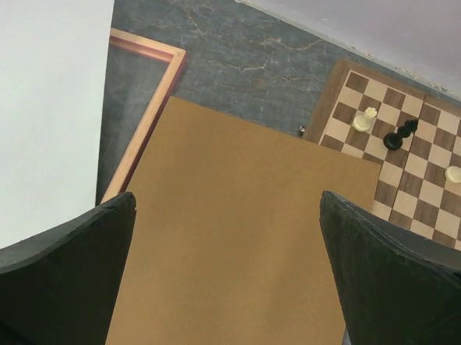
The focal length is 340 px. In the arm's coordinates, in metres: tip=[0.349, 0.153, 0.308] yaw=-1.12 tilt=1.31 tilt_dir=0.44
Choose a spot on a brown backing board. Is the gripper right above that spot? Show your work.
Brown backing board: pixel (229, 283)
Going straight down, the gripper lands at: (212, 270)
Offset right in the picture ≈ 0.021 m
Offset up in the picture ≈ -0.014 m
Picture right, in the arm's axes = (cos(yaw), sin(yaw)) = (cos(-1.12), sin(-1.12)) = (0.436, -0.900)
Picture up, in the arm's axes = (-sin(yaw), cos(yaw)) = (0.900, 0.436)
Move = offset right · picture right + offset up · picture up = 0.021 · (0.436, -0.900) + (-0.014) · (0.900, 0.436) = (-0.003, -0.025) m
New position = tip + move = (0.349, 0.153) + (-0.003, -0.025) = (0.346, 0.128) m
Distance to move = √((-0.003)² + (-0.025)²) = 0.025 m
Lined up (within 0.02 m)? 0.025 ≥ 0.02, so no
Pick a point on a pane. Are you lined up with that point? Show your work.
Pane: pixel (135, 72)
Going straight down, the gripper lands at: (212, 270)
Offset right in the picture ≈ -0.126 m
Offset up in the picture ≈ 0.292 m
Picture right, in the arm's axes = (cos(yaw), sin(yaw)) = (cos(-1.12), sin(-1.12)) = (0.436, -0.900)
Picture up, in the arm's axes = (-sin(yaw), cos(yaw)) = (0.900, 0.436)
Move = offset right · picture right + offset up · picture up = -0.126 · (0.436, -0.900) + 0.292 · (0.900, 0.436) = (0.208, 0.241) m
New position = tip + move = (0.349, 0.153) + (0.208, 0.241) = (0.557, 0.394) m
Distance to move = √(0.208² + 0.241²) = 0.318 m
Lined up (within 0.02 m)? 0.318 ≥ 0.02, so no
